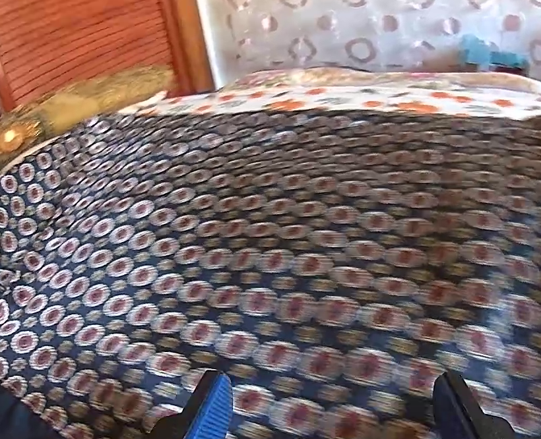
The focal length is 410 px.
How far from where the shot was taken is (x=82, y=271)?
0.230 metres

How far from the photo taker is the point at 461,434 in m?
0.075

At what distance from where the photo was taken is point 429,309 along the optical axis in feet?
0.496

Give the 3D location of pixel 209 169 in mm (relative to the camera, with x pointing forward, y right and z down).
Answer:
(298, -45, -37)

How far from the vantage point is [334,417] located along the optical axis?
0.123m

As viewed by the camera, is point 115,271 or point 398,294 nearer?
point 398,294

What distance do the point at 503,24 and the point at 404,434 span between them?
2.046 meters

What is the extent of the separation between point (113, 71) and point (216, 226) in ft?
3.554

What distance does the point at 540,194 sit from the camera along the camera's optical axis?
190 millimetres

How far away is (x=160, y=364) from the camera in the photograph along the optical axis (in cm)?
15.9

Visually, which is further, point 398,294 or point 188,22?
point 188,22

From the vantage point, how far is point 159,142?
36.1 cm

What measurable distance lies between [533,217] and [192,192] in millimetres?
209

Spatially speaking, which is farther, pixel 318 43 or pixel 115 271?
pixel 318 43

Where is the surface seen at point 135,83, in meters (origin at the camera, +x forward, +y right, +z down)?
(0.508, -0.183, -0.184)

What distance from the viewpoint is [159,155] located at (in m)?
0.338

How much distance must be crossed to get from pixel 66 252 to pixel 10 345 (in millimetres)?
79

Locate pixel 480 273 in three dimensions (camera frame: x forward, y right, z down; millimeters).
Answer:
(159, 90, 22)

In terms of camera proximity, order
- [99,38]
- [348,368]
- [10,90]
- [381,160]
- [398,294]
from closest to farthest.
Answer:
[348,368] → [398,294] → [381,160] → [10,90] → [99,38]

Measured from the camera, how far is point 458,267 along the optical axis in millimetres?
166

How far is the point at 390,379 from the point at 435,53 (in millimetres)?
2038

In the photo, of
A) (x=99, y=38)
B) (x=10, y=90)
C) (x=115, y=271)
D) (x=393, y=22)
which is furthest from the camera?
(x=393, y=22)

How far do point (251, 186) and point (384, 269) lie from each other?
0.380 feet
